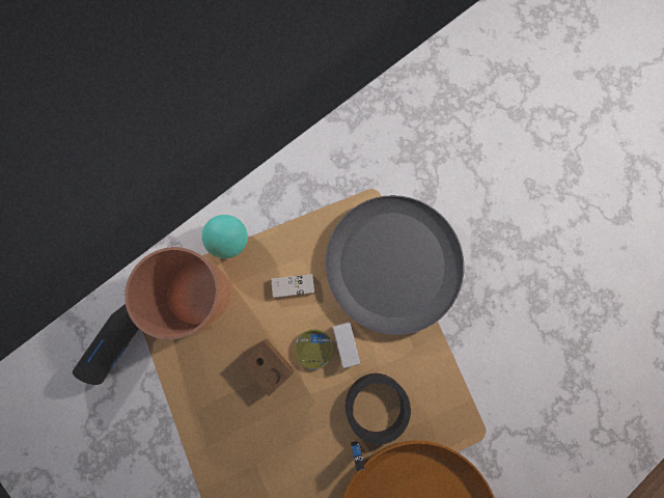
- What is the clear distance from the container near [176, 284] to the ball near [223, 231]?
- about 0.9 cm
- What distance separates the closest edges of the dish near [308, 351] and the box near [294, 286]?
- about 5.5 cm
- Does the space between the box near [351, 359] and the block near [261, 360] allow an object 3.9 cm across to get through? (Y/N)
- Y
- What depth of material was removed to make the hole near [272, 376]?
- about 0.5 cm
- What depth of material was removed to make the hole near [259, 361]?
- about 1.7 cm
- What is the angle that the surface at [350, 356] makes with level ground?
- about 0°
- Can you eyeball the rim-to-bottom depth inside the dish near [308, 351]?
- about 0.7 cm
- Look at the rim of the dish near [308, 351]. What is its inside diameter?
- about 5.4 cm
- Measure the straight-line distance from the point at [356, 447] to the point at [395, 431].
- about 6.2 cm
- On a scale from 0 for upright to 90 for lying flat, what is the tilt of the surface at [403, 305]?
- about 90°
